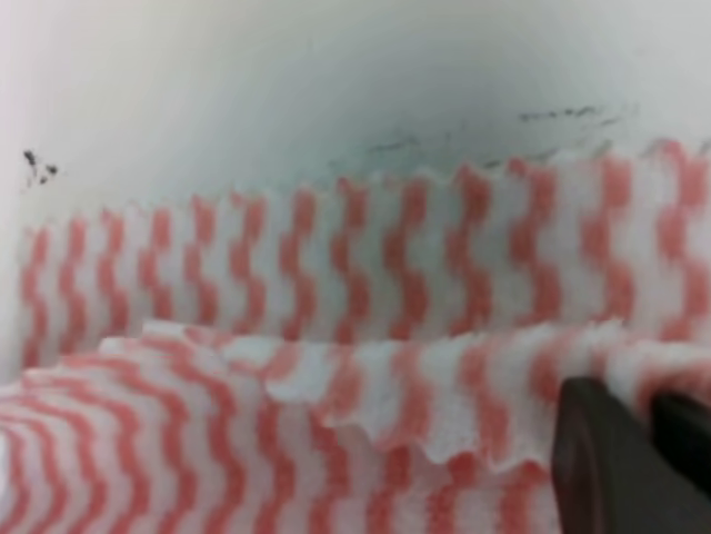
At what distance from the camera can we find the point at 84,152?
0.20 meters

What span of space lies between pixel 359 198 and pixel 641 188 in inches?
2.39

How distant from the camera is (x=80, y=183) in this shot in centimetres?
20.2

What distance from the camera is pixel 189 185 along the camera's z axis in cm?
18.7

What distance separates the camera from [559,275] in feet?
0.46

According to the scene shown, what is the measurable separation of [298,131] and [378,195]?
3.3 cm

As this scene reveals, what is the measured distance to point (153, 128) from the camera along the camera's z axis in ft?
0.64

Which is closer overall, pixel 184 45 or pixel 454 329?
pixel 454 329

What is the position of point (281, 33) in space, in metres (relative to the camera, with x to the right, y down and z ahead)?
(-0.016, -0.068, 0.182)

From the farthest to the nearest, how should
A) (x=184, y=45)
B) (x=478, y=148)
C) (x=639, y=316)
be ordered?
(x=184, y=45), (x=478, y=148), (x=639, y=316)

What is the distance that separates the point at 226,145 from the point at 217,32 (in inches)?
1.30

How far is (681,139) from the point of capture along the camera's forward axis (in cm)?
14.3

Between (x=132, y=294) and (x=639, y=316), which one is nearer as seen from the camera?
(x=639, y=316)

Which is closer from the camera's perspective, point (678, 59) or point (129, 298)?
point (678, 59)

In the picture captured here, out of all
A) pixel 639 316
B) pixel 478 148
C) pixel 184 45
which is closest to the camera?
pixel 639 316

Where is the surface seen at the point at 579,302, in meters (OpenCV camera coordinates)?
(0.048, 0.003, 0.137)

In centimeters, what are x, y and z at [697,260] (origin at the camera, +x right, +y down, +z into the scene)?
(6.9, -0.5, 13.3)

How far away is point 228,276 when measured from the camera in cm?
17.0

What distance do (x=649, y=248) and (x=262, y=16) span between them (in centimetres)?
11.7

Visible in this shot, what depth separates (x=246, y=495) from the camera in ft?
0.50

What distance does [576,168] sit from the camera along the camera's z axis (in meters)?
0.14

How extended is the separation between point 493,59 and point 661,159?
0.04 meters
